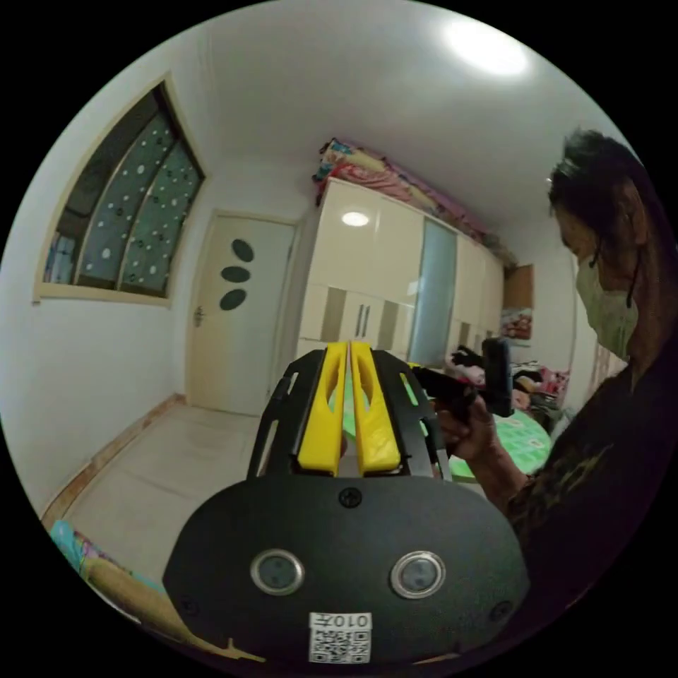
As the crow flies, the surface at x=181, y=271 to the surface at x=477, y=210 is 4017 mm.
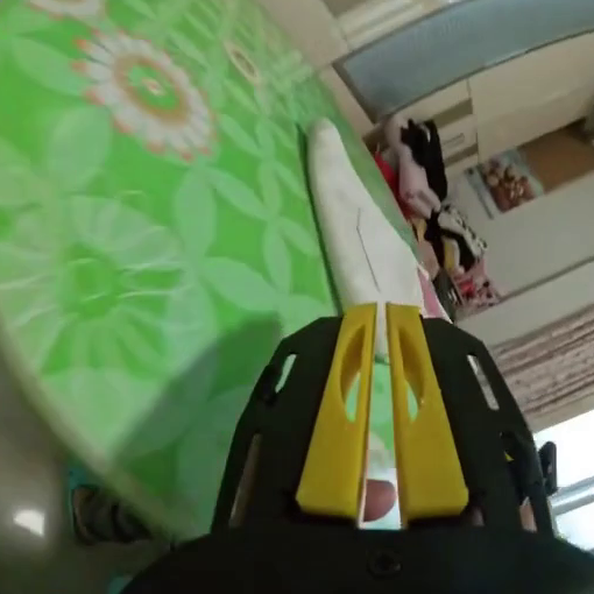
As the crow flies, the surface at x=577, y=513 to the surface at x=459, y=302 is 2538 mm.
